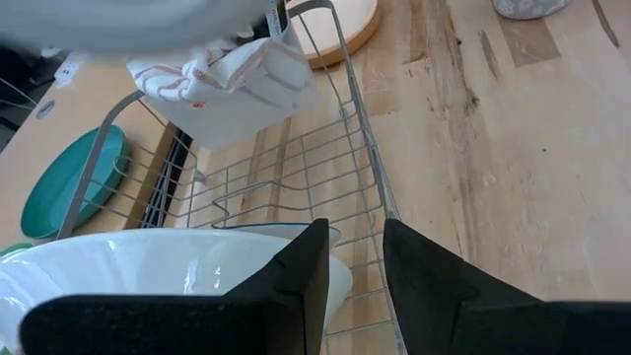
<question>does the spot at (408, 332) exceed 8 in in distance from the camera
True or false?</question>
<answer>False</answer>
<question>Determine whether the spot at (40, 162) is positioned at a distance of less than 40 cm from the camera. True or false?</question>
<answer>False</answer>
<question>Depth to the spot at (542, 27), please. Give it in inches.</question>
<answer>Looks like 15.0 in.</answer>
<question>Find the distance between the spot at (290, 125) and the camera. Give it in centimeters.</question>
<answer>The camera is 47.6 cm from the spot at (290, 125).</answer>
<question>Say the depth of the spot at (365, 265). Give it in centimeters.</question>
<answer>Depth: 32.1 cm.</answer>
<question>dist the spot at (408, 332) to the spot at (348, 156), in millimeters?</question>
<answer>About 327 mm, straight-line.</answer>
